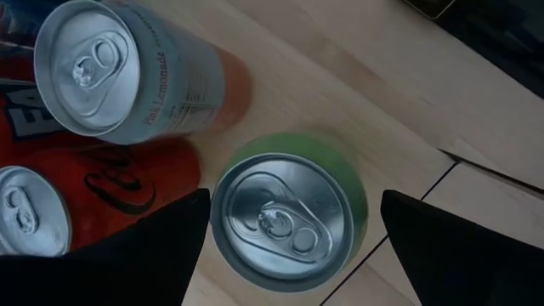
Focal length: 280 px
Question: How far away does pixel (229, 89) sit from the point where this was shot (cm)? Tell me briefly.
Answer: The camera is 17.6 centimetres from pixel (229, 89).

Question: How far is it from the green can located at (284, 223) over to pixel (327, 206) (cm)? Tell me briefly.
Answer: The distance is about 1.7 centimetres.

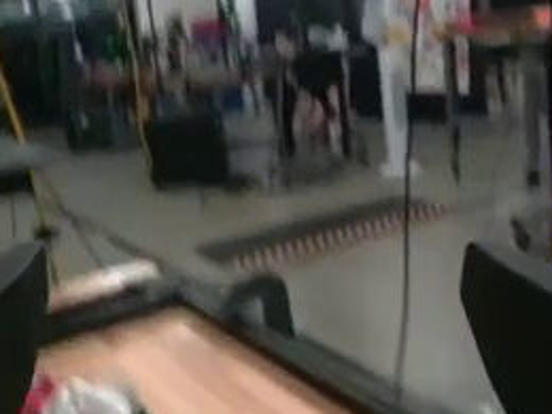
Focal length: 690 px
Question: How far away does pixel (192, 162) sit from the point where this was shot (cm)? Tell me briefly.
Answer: The camera is 520.7 centimetres from pixel (192, 162).

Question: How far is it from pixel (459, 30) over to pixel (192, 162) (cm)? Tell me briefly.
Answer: The distance is about 211.5 centimetres.

